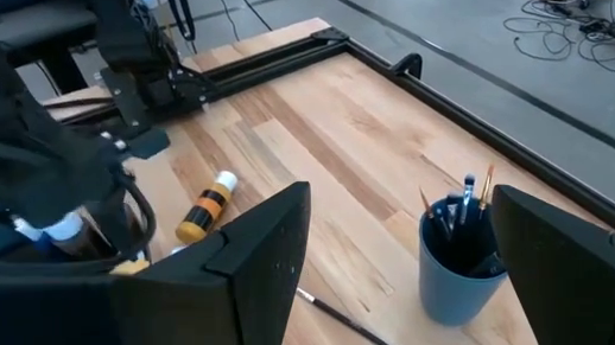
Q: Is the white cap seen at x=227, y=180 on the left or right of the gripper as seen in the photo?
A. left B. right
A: A
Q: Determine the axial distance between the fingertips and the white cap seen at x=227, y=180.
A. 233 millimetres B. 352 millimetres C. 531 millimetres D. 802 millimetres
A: B
